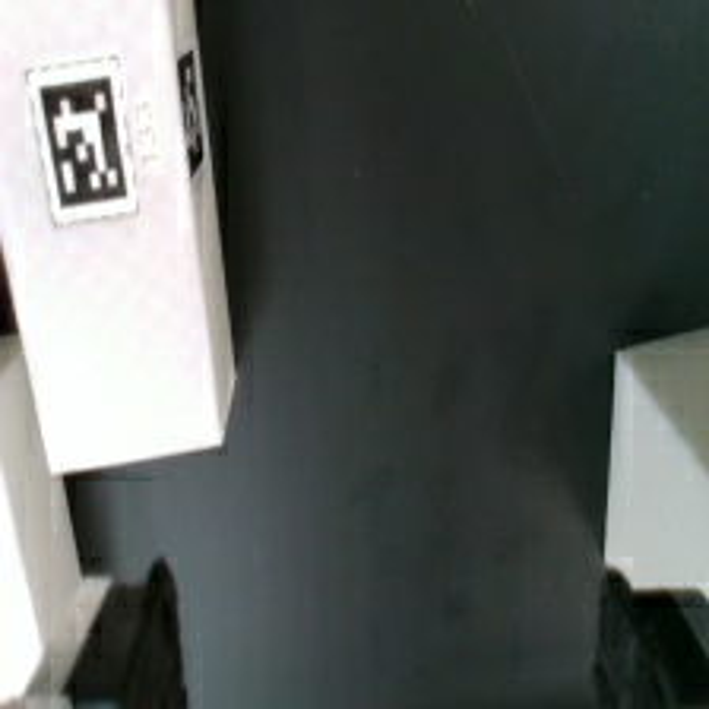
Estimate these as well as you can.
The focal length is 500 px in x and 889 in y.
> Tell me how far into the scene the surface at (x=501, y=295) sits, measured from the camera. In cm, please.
19.9 cm
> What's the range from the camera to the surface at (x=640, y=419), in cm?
19.6 cm
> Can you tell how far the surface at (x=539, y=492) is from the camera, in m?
0.221 m
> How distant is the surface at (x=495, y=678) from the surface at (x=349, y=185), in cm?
15.4 cm
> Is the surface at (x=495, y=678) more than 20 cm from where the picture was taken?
yes
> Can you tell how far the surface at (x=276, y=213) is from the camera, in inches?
7.3 in
